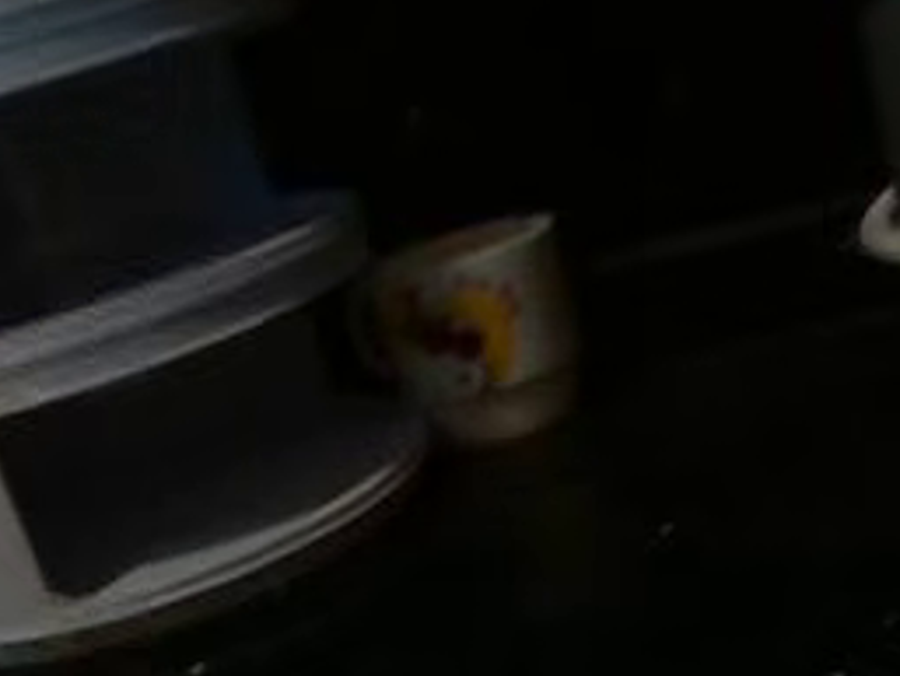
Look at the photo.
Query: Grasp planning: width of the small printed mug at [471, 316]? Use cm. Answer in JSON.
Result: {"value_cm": 8.2}
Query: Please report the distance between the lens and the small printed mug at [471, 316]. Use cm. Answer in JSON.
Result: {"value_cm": 58.2}
